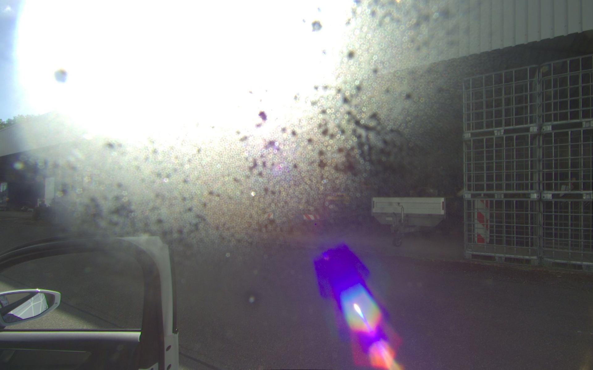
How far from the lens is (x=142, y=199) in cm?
1797

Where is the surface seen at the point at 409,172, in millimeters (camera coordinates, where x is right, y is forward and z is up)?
(7531, 20243, 1166)

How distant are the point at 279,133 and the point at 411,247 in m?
12.8

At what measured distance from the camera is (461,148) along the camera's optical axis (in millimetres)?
18567

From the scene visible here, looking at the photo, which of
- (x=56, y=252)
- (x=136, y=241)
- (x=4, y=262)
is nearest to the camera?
(x=4, y=262)

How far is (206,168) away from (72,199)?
1528 cm

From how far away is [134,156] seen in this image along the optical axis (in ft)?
95.2

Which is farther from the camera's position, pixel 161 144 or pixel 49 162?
pixel 49 162

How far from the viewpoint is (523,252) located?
595 centimetres

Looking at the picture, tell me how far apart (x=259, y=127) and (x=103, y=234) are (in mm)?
9754

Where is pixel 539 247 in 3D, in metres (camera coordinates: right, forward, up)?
(4.76, 5.96, -1.07)

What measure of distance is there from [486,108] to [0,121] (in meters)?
83.5

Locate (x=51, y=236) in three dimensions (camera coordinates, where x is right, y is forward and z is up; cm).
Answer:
(-810, 1001, -145)

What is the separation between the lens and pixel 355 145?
20.7m

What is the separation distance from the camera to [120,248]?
7.90 metres

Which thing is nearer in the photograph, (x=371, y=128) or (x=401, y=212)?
(x=401, y=212)

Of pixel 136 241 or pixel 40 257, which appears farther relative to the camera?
pixel 136 241

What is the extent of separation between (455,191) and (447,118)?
3.52 metres

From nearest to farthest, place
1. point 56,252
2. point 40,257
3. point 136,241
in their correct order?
point 40,257
point 56,252
point 136,241

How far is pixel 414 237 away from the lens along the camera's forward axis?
8.86m

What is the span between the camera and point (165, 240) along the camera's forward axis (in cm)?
896

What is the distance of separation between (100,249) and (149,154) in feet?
73.6

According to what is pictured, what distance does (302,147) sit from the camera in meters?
21.4
